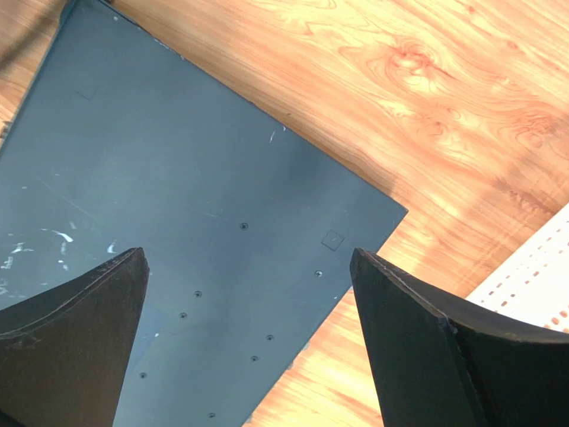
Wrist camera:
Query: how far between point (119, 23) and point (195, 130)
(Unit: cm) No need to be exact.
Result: About 9 centimeters.
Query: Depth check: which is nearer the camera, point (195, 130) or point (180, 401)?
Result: Point (195, 130).
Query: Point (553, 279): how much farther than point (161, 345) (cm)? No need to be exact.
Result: Just about 5 centimeters.
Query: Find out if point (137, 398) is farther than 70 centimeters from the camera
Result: Nope.
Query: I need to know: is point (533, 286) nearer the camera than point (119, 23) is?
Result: Nope.
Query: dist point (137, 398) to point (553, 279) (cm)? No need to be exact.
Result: approx 38 centimeters
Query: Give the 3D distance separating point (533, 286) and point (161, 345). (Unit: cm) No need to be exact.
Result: approx 33 centimeters
